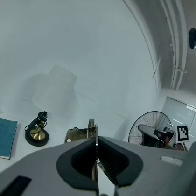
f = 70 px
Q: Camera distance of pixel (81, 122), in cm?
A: I'd say 55.0 cm.
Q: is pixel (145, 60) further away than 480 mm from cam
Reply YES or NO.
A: YES
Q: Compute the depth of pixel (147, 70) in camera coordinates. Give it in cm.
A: Depth: 102.7 cm.
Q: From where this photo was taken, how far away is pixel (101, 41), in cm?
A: I'd estimate 45.2 cm.
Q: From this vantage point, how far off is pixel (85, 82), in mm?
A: Roughly 477 mm from the viewpoint.
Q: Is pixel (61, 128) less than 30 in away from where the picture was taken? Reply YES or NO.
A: YES
